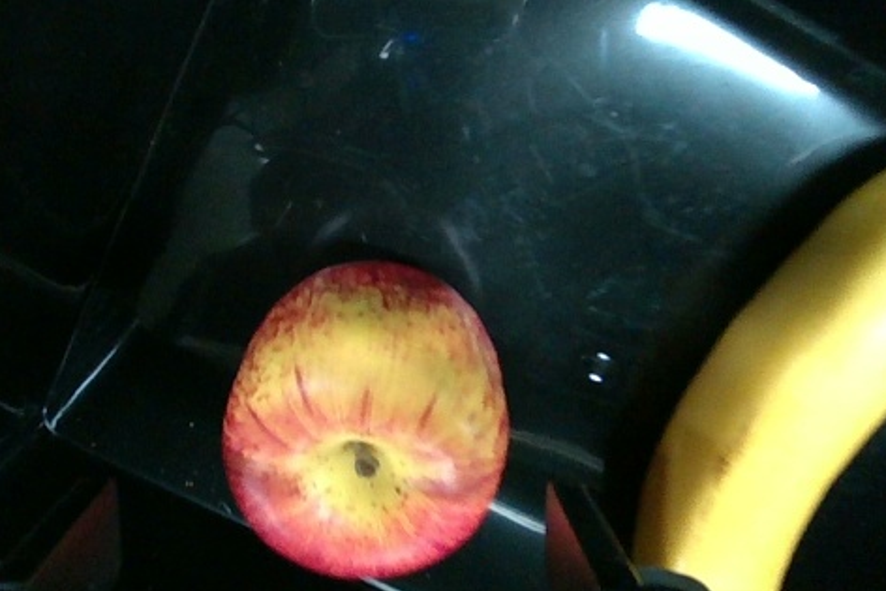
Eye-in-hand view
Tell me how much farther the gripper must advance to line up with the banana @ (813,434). about 2 centimeters
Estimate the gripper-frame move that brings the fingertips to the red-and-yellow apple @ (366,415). 1 centimeter right, 3 centimeters up, 1 centimeter back
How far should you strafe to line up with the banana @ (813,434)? 12 centimeters right
